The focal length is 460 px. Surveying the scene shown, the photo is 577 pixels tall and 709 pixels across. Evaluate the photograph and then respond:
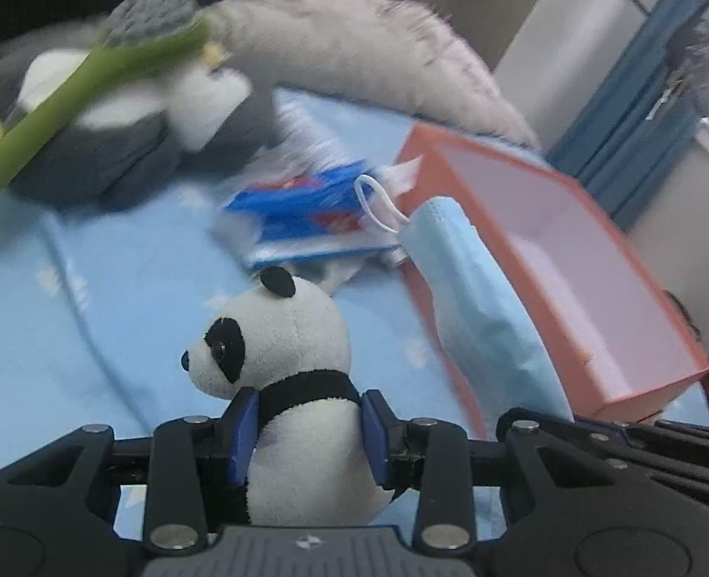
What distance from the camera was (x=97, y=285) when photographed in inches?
11.66

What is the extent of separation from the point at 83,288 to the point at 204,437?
24.0 centimetres

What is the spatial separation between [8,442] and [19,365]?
5.4 cm

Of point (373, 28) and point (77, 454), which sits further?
point (373, 28)

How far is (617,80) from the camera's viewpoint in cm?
203.5

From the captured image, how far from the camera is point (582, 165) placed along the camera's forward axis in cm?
230.5

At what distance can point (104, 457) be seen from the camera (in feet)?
0.257

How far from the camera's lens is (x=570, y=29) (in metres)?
1.759

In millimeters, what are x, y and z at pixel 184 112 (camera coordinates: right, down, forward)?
(-148, -157, 369)

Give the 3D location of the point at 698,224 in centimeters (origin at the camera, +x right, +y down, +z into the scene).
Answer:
(177.9, -32.8, 186.1)

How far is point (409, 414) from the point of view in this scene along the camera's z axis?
1.156 ft

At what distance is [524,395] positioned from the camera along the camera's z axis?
0.180 m

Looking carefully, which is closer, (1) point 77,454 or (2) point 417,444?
(1) point 77,454

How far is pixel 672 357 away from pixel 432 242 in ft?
1.524

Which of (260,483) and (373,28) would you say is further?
(373,28)

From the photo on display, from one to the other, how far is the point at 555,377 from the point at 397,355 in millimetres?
220

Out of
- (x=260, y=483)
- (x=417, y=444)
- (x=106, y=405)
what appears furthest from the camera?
(x=106, y=405)

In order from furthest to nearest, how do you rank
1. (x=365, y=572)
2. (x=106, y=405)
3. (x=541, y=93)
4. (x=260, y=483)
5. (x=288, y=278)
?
(x=541, y=93) > (x=106, y=405) > (x=288, y=278) > (x=260, y=483) > (x=365, y=572)

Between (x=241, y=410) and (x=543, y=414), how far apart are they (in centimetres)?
12.2

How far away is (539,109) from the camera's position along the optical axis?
2.141m

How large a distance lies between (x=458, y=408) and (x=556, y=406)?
0.215 meters

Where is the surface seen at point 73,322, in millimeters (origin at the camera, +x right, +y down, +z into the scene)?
(-189, 23, 271)

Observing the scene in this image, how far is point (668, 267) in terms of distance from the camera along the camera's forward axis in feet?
6.644
